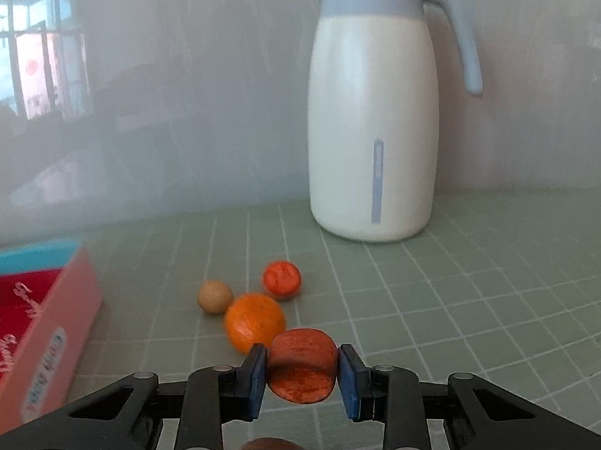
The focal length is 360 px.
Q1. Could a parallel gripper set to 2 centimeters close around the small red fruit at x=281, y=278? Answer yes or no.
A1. no

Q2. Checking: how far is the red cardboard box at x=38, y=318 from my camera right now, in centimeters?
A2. 17.5 centimeters

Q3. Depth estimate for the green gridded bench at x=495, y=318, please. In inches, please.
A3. 9.5 inches

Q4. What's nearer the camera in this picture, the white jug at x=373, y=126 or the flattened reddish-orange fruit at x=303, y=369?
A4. the flattened reddish-orange fruit

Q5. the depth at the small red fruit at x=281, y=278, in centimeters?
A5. 26.8 centimeters

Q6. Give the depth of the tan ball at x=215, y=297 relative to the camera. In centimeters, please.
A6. 25.4 centimeters

